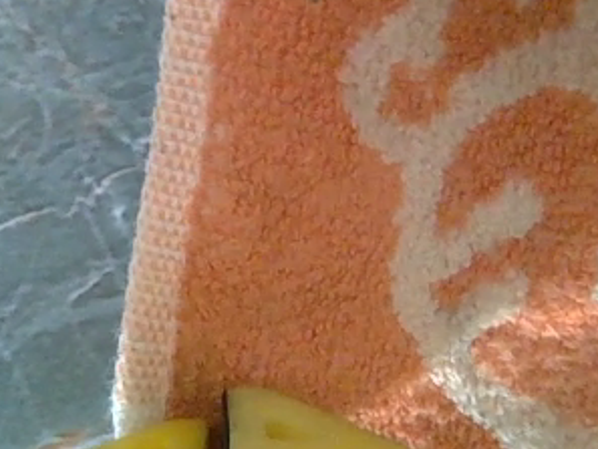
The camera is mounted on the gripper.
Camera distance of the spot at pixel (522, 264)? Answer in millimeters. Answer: 88
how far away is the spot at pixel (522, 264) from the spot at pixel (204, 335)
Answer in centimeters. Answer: 3.4
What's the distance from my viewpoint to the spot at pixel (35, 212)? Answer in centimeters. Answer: 8.7
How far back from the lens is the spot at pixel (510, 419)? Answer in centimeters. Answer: 9.1
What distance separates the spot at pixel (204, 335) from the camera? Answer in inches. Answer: 3.3
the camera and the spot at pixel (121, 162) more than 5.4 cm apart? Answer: yes
